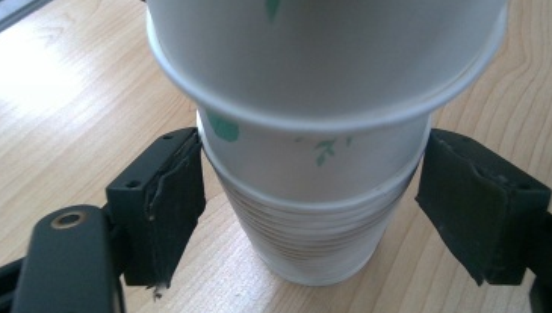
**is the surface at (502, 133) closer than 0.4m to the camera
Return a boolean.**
True

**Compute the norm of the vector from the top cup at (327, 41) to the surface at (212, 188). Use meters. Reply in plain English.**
The estimated distance from the surface at (212, 188) to the top cup at (327, 41) is 0.17m.

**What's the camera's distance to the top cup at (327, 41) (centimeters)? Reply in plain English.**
The range from the camera to the top cup at (327, 41) is 4cm.

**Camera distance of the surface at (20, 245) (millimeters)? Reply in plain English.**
The surface at (20, 245) has a depth from the camera of 192mm.

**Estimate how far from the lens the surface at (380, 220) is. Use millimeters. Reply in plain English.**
In camera coordinates, the surface at (380, 220) has a depth of 93mm.

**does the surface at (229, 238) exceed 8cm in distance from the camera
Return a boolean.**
True

